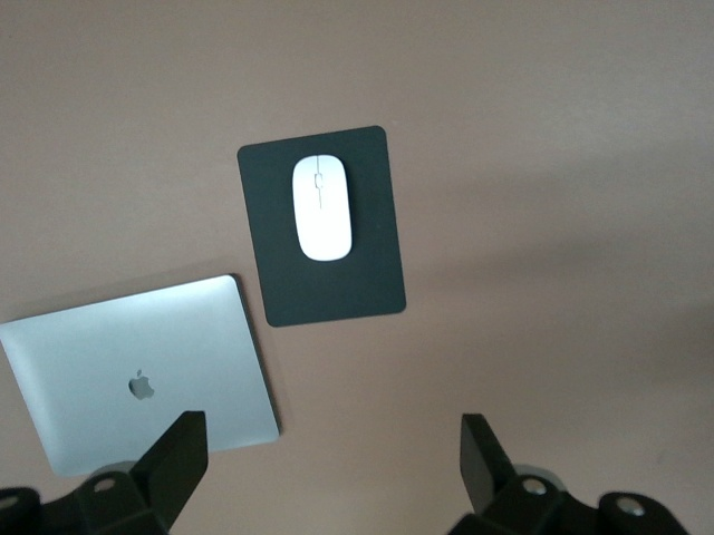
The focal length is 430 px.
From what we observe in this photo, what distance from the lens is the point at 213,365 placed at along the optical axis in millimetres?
514

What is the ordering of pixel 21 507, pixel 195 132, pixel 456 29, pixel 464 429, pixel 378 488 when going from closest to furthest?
1. pixel 21 507
2. pixel 464 429
3. pixel 456 29
4. pixel 195 132
5. pixel 378 488

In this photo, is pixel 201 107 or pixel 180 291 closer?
pixel 201 107

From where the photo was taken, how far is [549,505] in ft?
0.32

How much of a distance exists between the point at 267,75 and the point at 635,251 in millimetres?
447

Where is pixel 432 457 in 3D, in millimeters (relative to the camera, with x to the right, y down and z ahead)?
(89, 230, 535)

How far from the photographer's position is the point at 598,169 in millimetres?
463

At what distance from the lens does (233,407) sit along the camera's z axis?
1.721 ft

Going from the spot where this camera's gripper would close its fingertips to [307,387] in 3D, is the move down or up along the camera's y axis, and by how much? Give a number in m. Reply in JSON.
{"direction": "down", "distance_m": 0.077}

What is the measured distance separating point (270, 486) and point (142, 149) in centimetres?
43.8

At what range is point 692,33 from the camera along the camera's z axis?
435 mm

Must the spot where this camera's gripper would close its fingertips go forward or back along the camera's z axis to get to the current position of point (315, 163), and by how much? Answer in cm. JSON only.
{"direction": "forward", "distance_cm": 29.7}

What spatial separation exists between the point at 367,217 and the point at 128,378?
0.35 m

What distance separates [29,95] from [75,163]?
8.4 cm

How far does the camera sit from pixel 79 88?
469mm

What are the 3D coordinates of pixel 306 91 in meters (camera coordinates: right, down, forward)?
(-0.058, -0.193, 0.461)

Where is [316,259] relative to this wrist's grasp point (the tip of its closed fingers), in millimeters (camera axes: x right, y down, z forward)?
(-38, -77, 315)

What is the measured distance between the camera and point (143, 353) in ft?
1.69

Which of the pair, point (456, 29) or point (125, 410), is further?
point (125, 410)

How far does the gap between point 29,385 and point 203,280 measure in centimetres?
26.7

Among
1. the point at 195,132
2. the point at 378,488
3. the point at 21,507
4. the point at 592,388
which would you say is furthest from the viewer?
the point at 378,488

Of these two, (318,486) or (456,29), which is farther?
(318,486)

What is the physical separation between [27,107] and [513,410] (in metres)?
0.66

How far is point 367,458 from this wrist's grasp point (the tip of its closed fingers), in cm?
41.3

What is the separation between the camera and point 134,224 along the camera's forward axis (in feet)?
1.62

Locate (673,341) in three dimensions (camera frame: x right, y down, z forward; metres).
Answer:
(0.362, 0.080, 0.495)

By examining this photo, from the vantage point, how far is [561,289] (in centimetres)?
48.9
